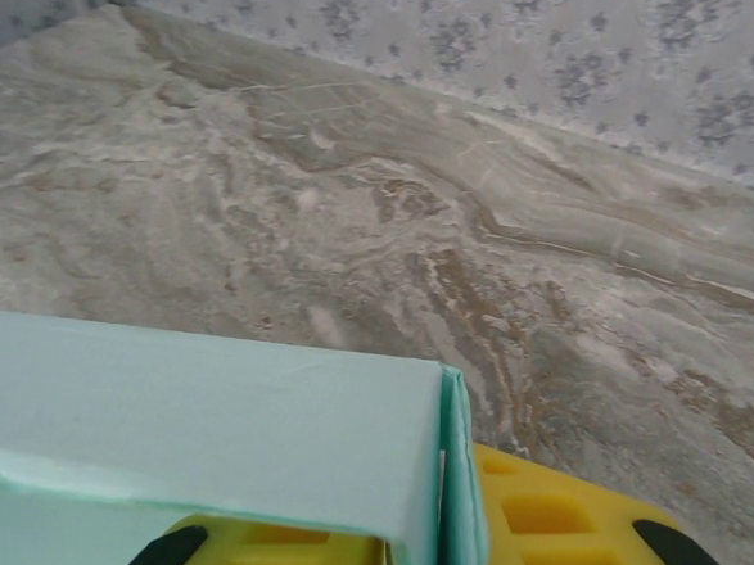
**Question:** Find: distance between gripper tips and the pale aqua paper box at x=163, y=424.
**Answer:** About 4.5 cm.

